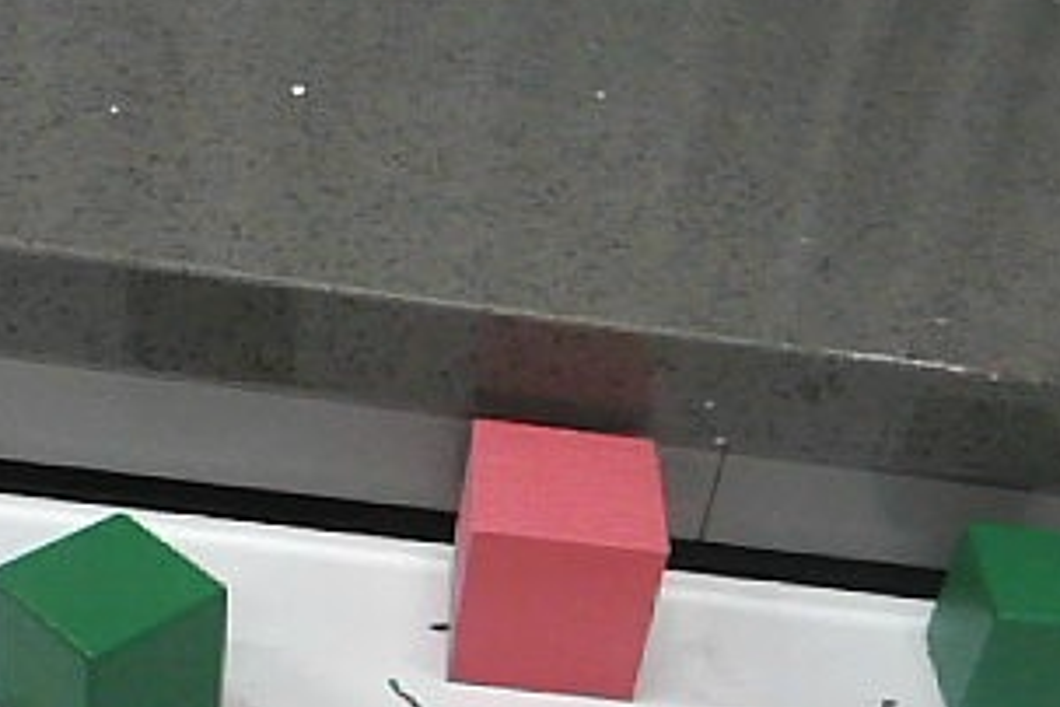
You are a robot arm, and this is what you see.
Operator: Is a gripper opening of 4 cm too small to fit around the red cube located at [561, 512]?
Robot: Yes.
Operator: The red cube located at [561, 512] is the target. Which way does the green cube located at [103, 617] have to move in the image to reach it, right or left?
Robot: right
